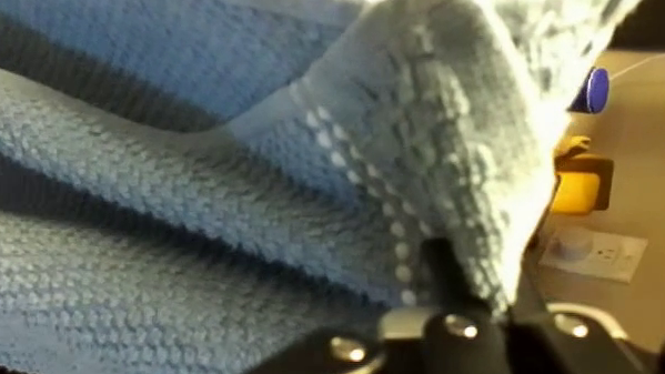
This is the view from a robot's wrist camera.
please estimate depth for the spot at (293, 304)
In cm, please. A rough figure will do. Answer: 16cm
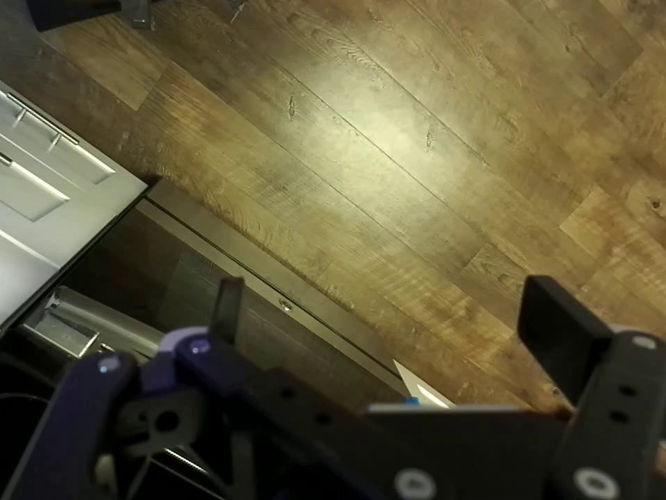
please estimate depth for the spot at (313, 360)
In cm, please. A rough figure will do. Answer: 106cm
